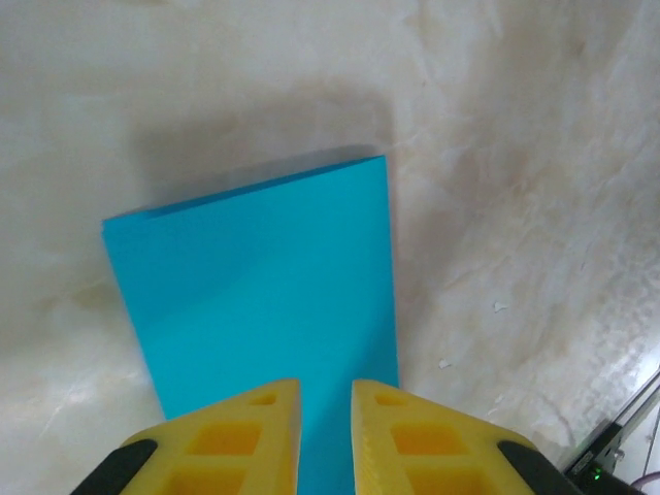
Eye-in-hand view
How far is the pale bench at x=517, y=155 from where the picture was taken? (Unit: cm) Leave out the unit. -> 21.3
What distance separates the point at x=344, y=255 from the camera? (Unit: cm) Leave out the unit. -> 14.6
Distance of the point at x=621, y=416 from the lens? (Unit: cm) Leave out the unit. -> 48.4
